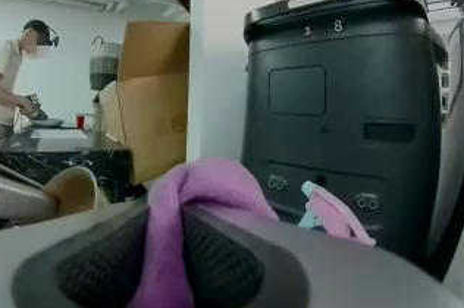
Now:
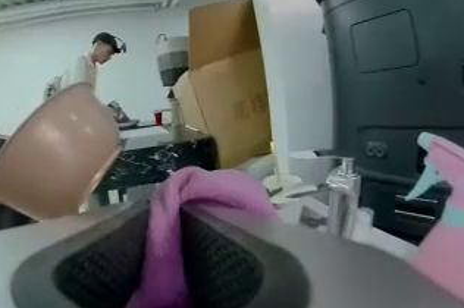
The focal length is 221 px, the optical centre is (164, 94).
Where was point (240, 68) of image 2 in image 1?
[166, 87]
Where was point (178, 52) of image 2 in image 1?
[112, 58]
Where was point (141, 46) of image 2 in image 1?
[75, 43]
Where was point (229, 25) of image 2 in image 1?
[164, 45]
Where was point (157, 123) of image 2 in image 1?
[78, 127]
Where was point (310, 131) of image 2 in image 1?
[220, 156]
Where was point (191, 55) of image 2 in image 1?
[122, 65]
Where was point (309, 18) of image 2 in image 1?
[235, 55]
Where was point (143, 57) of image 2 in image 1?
[73, 56]
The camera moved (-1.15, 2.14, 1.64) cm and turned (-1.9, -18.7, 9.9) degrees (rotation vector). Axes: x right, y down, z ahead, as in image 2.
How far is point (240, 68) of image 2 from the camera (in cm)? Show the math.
Same point in image 1: (166, 87)
Lens distortion: small
Corrected for the turn = (166, 87) rotated by (1.9, 18.7, -9.9) degrees = (239, 72)
Disparity in y = 72 - 68 = 4 px, too small to triangulate
Depth by eye ≈ 94.2 cm
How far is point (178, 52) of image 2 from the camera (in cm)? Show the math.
Same point in image 1: (112, 58)
Lens distortion: small
Corrected for the turn = (112, 58) rotated by (1.9, 18.7, -9.9) degrees = (179, 55)
Disparity in y = 55 - 52 = 3 px, too small to triangulate
Depth by eye ≈ 193.2 cm
